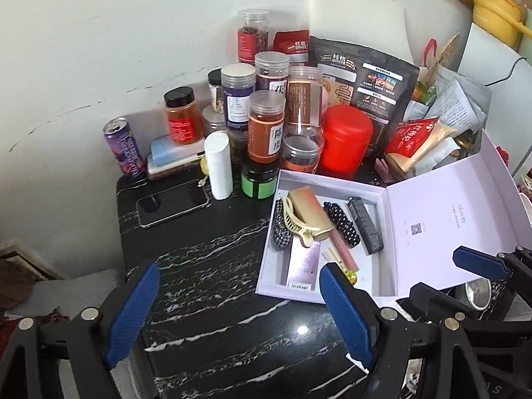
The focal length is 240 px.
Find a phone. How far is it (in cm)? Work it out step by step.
Position in the image: (183, 198)
Endpoints: (138, 215), (204, 191)
Size in pixels = √((204 − 138)² + (215 − 191)²) = 70 px
Real size ≈ 14.4 cm
Depth = focal length × real size / size in pixels = 240 × 14.4 / 70 = 49.4 cm
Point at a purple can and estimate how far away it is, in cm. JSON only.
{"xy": [117, 132], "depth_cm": 41.6}
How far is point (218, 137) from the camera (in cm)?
40.4
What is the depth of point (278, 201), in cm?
44.4
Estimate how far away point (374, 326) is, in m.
0.066
